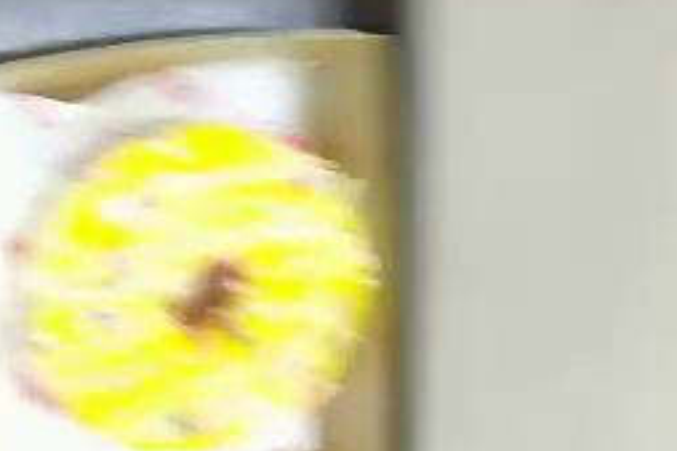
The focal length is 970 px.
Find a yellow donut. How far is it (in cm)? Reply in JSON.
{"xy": [198, 276], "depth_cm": 25.1}
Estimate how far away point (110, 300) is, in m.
0.24
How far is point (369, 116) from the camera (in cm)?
26.5
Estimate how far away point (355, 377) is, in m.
0.29
